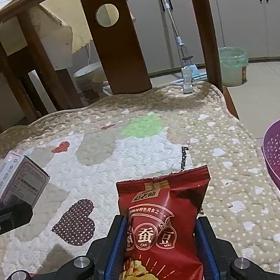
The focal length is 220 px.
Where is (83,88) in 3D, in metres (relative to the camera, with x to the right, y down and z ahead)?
(-0.420, -0.387, 1.534)

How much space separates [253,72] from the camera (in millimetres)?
1385

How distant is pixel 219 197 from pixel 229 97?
0.27 m

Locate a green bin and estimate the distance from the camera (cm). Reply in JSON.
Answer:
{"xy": [232, 66], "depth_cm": 119.5}

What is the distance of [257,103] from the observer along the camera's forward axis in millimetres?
1088

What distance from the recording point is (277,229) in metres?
0.17

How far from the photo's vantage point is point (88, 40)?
66.0cm

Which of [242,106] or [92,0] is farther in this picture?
[242,106]

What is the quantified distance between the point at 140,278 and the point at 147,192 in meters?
0.05

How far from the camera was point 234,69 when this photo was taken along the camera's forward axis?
1211 mm

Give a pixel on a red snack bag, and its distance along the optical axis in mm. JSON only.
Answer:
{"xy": [162, 236], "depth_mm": 93}

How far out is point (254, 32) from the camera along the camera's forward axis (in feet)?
4.46

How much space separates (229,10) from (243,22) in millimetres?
139

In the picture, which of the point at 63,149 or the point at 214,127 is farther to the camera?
the point at 63,149

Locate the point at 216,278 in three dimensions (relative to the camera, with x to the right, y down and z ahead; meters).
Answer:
(0.027, 0.050, 0.062)

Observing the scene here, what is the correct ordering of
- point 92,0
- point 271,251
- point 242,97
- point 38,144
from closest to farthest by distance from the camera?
point 271,251 → point 92,0 → point 38,144 → point 242,97

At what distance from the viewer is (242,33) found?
4.536 ft

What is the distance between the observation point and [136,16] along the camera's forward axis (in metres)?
1.41

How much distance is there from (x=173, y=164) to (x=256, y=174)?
11.8cm

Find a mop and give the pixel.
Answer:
(194, 71)
